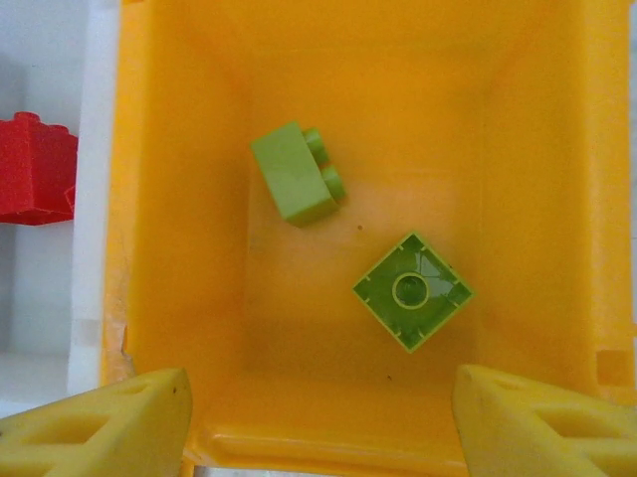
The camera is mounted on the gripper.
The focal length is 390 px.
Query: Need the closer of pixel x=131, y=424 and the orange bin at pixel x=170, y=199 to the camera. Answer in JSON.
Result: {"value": "pixel x=131, y=424"}
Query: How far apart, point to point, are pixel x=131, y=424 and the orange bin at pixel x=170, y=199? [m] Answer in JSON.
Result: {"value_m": 0.062}
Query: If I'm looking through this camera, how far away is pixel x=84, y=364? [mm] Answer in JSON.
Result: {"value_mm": 99}
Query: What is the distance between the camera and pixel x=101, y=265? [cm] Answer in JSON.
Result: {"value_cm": 9.9}
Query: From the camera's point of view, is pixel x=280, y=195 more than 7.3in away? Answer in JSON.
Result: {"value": false}
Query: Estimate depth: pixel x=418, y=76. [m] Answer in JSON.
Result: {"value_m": 0.163}
